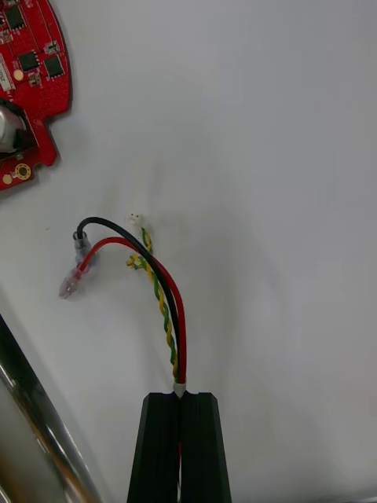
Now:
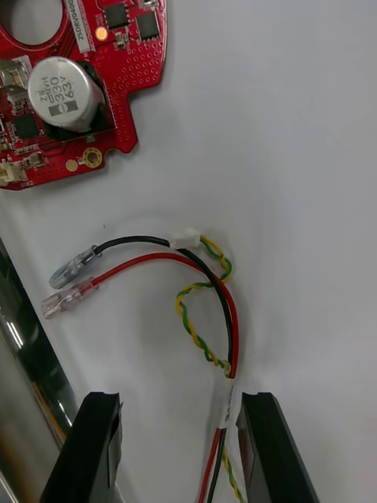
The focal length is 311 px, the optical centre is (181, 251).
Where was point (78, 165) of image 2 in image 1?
[12, 178]
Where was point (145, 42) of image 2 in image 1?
[53, 78]
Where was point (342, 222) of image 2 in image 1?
[227, 205]
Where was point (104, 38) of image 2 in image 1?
[20, 78]
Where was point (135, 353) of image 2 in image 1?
[80, 333]
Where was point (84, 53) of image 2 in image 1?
[7, 91]
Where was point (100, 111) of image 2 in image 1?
[19, 134]
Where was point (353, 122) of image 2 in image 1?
[221, 125]
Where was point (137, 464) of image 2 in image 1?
[96, 435]
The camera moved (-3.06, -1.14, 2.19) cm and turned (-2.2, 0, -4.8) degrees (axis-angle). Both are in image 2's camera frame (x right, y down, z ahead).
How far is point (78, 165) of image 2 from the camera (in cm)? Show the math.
Same point in image 1: (12, 178)
Lens distortion: small
With the camera's turn undone = (12, 178) rotated by (2.2, 0, 4.8) degrees = (17, 151)
Parallax in x = 17 - 78 = -61 px
Pixels from centre = 17 - 181 = -164 px
Depth = (focal length * move right - pixels from centre * move ahead) / parallax = (311 * (-3.06) - (-164) * 2.19) / (-61) = (-951.66 - (-359.16)) / (-61) = -592.5 / (-61) = 9.7 cm
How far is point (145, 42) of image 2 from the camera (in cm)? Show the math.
Same point in image 1: (53, 78)
Lens distortion: small
With the camera's turn undone = (53, 78) rotated by (2.2, 0, 4.8) degrees = (66, 52)
Parallax in x = 66 - 145 = -79 px
Pixels from centre = 66 - 181 = -115 px
Depth = (focal length * move right - pixels from centre * move ahead) / parallax = (311 * (-3.06) - (-115) * 2.19) / (-79) = (-951.66 - (-251.85)) / (-79) = -699.81 / (-79) = 8.9 cm
